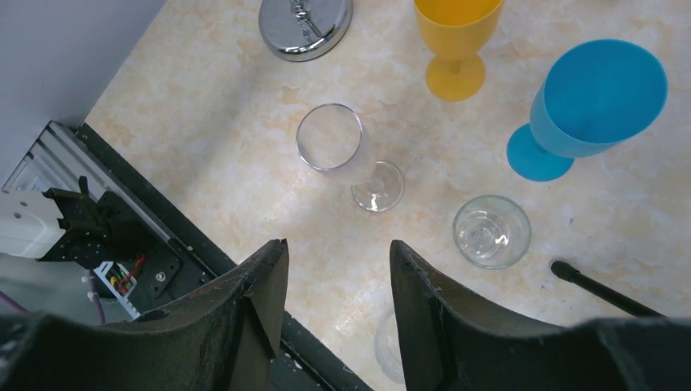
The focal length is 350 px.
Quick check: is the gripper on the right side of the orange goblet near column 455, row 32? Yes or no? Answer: No
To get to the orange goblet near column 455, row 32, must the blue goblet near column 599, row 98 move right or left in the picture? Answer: left
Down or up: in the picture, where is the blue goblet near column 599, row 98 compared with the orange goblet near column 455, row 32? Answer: down
